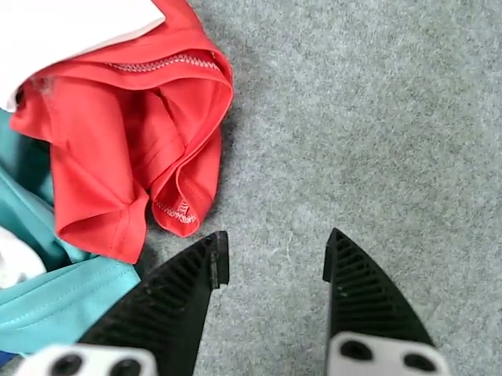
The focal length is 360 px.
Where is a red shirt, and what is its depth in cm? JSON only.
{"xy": [129, 113], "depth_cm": 20.3}
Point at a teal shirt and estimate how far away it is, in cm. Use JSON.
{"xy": [51, 309], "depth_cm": 18.6}
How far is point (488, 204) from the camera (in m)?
0.261
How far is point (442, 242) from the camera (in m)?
0.262
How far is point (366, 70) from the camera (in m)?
0.242
